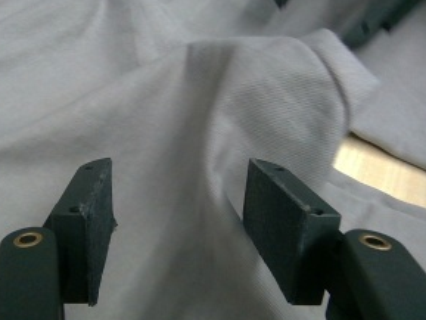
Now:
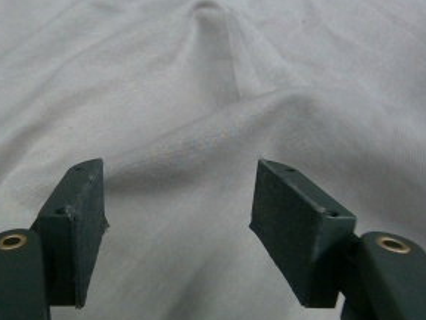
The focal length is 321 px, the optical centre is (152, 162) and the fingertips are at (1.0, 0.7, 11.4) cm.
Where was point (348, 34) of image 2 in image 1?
[250, 7]
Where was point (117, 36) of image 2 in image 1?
[25, 10]
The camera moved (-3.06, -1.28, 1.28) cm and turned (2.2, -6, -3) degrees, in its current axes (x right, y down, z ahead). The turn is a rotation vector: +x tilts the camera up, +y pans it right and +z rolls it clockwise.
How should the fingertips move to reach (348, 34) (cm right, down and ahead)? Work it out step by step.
Match in image 1: (250, 7)
Lens distortion: small
Corrected for the turn = (250, 7) rotated by (-2.2, 6, 3) degrees = (294, 22)
Shift in x = 294 − 348 = -54 px
Pixels from centre = 294 − 152 = 142 px
Depth = (focal length × move right − pixels from centre × move ahead) ÷ shift = (321 × (-3.06) − 142 × 1.28) ÷ (-54) = (-982.26 − 181.76) ÷ (-54) = -1164.02 ÷ (-54) = 21.6 cm
Right of the camera ≈ 13.4 cm
Down from the camera ≈ -8.7 cm
From the fingertips = (right, down, depth) − fingertips = (13.4, -8.7, 21.6) − (1.0, 0.7, 11.4) = (12.4, -9.4, 10.2) cm
Would closing now pinch that exact spot? no
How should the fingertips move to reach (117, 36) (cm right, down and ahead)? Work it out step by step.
Match in image 1: (25, 10)
Lens distortion: small
Corrected for the turn = (25, 10) rotated by (-2.2, 6, 3) degrees = (72, 24)
Shift in x = 72 − 117 = -45 px
Pixels from centre = 72 − 152 = -80 px
Depth = (focal length × move right − pixels from centre × move ahead) ÷ shift = (321 × (-3.06) − (-80) × 1.28) ÷ (-45) = (-982.26 − (-102.4)) ÷ (-45) = -879.86 ÷ (-45) = 19.6 cm
Right of the camera = (x − centre x) × depth ÷ focal length = (117 − 152) × 19.6 ÷ 321 = -2.1 cm
Down from the camera = (y − centre y) × depth ÷ focal length = (36 − 162) × 19.6 ÷ 321 = -7.7 cm
From the fingertips = (right, down, depth) − fingertips = (-2.1, -7.7, 19.6) − (1.0, 0.7, 11.4) = (-3.1, -8.4, 8.2) cm
Would closing now pinch that exact spot? no
